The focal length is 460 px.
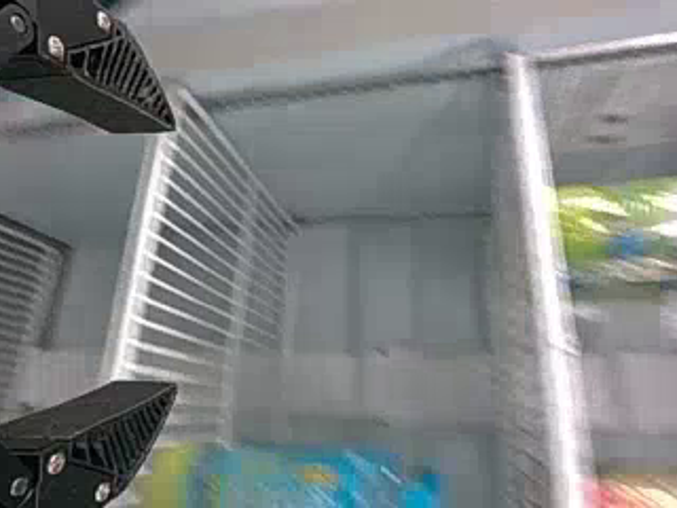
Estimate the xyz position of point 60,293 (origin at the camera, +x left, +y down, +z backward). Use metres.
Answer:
(0.473, 0.067, -0.776)

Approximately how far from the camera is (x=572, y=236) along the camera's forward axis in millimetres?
301

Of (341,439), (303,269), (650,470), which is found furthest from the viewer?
(303,269)

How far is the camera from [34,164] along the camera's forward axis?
1.766 ft

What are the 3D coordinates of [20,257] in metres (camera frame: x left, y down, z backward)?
(0.504, 0.005, -0.721)

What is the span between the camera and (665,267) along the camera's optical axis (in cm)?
41.3

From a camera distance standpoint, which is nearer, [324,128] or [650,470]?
[650,470]

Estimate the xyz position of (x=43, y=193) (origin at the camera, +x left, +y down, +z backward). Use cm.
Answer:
(39.7, -8.1, -61.2)

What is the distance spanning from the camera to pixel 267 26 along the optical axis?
1.127ft

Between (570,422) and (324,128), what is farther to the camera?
(324,128)

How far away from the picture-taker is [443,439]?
1.882 ft

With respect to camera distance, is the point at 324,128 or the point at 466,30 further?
the point at 324,128

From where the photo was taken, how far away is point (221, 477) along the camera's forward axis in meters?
0.321

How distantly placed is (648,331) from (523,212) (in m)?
0.399

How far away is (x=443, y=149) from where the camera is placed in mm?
492

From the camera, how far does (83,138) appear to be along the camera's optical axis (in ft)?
1.592

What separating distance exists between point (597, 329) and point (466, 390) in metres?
0.186

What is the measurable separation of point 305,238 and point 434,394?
292mm

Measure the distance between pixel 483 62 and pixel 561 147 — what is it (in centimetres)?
16.6

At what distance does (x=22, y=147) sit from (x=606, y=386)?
0.722 metres

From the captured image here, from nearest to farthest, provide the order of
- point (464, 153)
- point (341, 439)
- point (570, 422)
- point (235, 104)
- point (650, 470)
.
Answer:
1. point (570, 422)
2. point (650, 470)
3. point (235, 104)
4. point (464, 153)
5. point (341, 439)

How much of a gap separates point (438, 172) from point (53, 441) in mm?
484

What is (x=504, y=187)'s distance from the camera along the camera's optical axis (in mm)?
457
